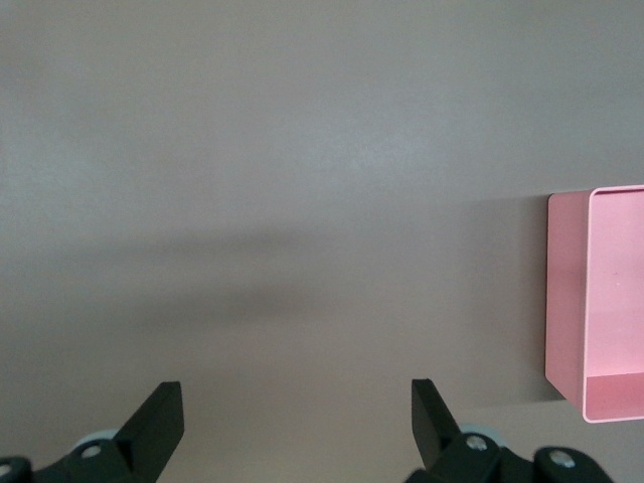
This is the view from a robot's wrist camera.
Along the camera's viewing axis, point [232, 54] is 21.2 in out.
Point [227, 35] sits 21.1 in from the camera.
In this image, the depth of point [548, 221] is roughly 23.1 in.
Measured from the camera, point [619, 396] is 22.4 in away.
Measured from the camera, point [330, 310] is 23.3 in away.
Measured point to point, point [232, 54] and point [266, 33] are 2.1 in apart.
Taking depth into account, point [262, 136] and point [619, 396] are 25.5 in apart.
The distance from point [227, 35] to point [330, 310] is 16.5 in.
